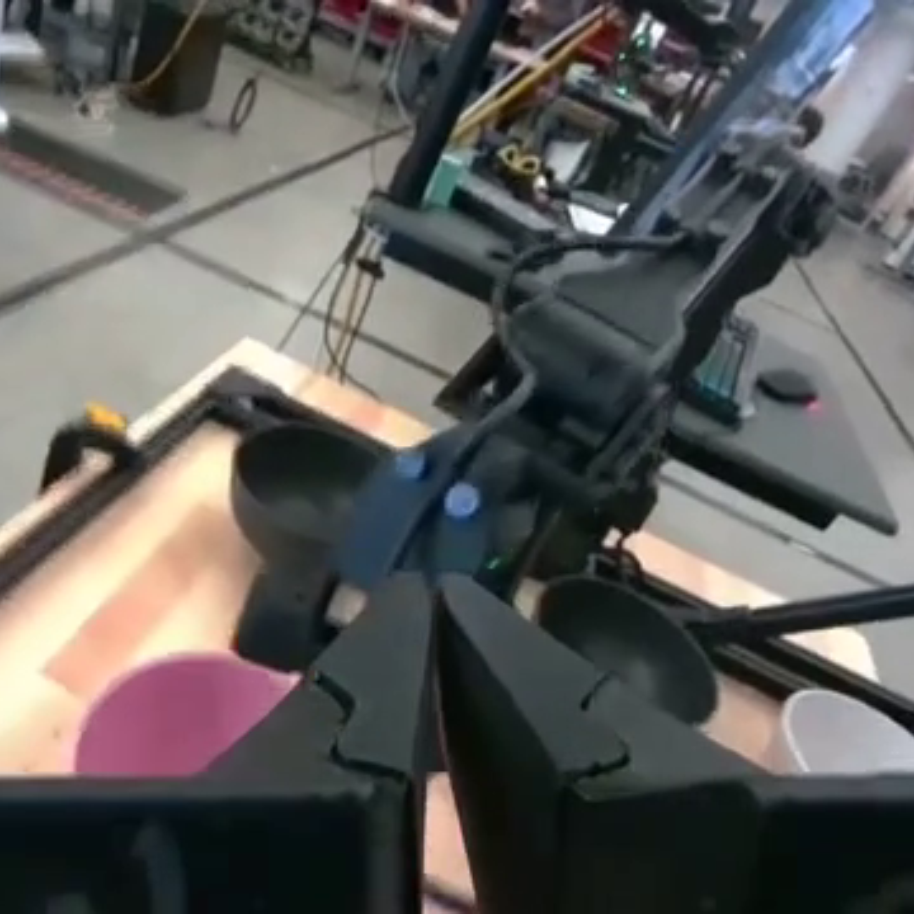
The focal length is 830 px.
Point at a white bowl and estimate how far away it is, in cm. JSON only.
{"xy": [839, 737], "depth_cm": 64.9}
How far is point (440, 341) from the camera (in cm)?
313.3
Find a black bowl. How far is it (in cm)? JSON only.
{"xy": [600, 620], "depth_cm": 66.8}
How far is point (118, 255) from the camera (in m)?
2.876
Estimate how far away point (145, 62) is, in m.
3.950
